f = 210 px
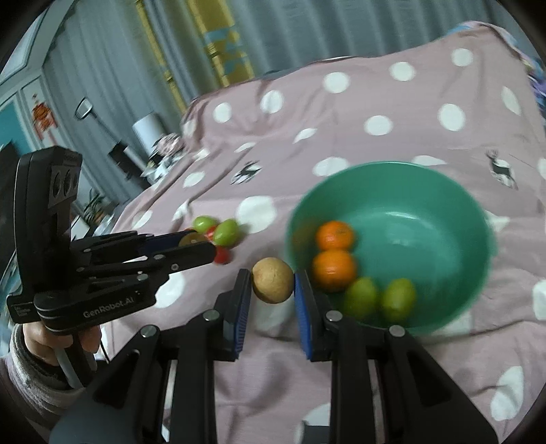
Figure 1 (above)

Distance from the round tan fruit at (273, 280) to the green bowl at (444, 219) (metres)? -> That's roughly 0.220 m.
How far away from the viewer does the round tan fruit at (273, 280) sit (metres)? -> 0.109 m.
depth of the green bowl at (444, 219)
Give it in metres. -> Around 0.189 m.
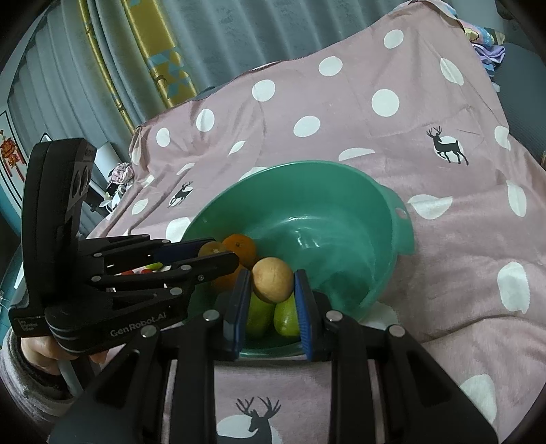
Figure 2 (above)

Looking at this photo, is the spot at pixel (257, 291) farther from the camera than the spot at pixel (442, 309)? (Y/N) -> N
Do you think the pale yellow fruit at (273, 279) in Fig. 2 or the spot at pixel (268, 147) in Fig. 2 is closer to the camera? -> the pale yellow fruit at (273, 279) in Fig. 2
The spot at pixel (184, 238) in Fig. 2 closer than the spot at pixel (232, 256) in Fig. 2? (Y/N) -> N
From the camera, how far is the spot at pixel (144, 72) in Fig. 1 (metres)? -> It's about 0.880 m away.
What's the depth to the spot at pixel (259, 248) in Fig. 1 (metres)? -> Around 0.299 m.
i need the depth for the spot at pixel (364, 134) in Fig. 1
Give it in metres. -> About 0.436 m.
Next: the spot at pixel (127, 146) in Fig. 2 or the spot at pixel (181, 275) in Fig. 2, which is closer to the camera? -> The spot at pixel (181, 275) in Fig. 2 is nearer.
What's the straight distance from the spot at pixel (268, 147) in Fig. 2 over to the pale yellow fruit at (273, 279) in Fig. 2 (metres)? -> It comes to 0.419 m.
